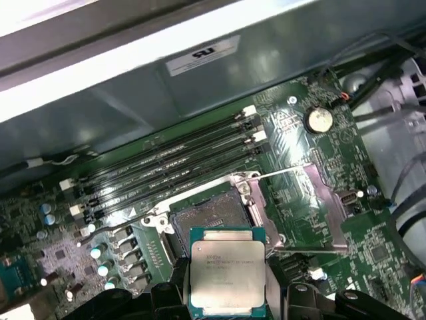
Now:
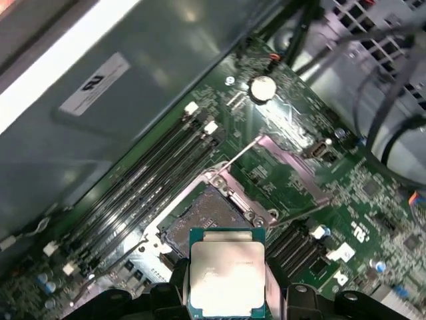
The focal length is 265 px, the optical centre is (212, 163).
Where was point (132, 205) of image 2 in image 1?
[155, 176]
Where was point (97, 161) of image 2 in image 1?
[144, 122]
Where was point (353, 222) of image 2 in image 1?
[350, 277]
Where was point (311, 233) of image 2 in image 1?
[310, 271]
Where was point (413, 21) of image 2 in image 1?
out of view
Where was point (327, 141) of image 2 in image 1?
[359, 193]
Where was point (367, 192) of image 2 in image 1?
[374, 255]
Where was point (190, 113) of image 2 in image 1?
[246, 114]
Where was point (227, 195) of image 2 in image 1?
[247, 204]
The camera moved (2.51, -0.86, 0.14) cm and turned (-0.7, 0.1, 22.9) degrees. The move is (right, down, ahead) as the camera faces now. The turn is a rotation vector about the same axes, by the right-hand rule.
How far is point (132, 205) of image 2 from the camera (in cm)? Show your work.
Same point in image 1: (155, 176)
Lens distortion: small
With the camera's turn undone = (155, 176) rotated by (0.7, -0.1, -22.9) degrees = (163, 194)
Parallax in x = 163 - 132 = 31 px
Pixels from centre = 163 - 212 = -49 px
Depth = (focal length × move right - pixels from centre × move ahead) / parallax = (265 × 2.51 - (-49) × 0.14) / 31 = (665.15 - (-6.86)) / 31 = 672.01 / 31 = 21.7 cm
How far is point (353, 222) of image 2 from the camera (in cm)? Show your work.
Same point in image 1: (350, 277)
Lens distortion: small
With the camera's turn undone = (350, 277) rotated by (0.7, -0.1, -22.9) degrees = (382, 211)
Parallax in x = 382 - 353 = 29 px
Pixels from centre = 382 - 212 = 170 px
Depth = (focal length × move right - pixels from centre × move ahead) / parallax = (265 × 2.51 - 170 × 0.14) / 29 = (665.15 - 23.8) / 29 = 641.35 / 29 = 22.1 cm
